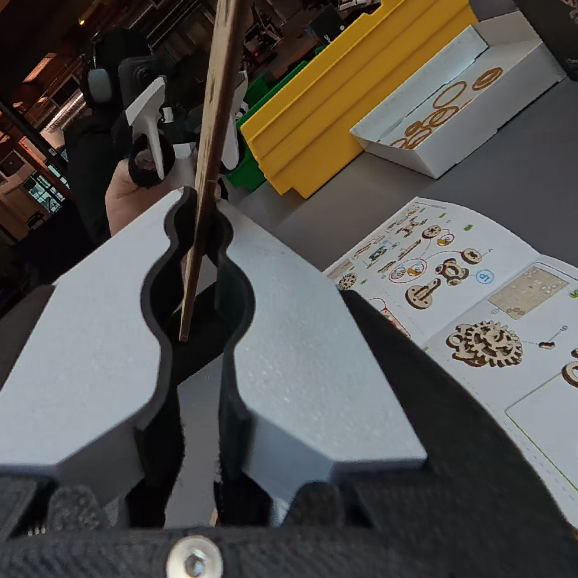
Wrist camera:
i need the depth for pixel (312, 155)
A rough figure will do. 56 cm.
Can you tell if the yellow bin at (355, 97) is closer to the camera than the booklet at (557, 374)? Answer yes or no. No.
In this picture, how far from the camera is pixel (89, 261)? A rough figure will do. 10 cm.
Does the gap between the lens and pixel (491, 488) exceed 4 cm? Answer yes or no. Yes.
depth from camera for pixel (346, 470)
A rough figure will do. 7 cm.
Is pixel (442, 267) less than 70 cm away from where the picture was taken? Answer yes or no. Yes.
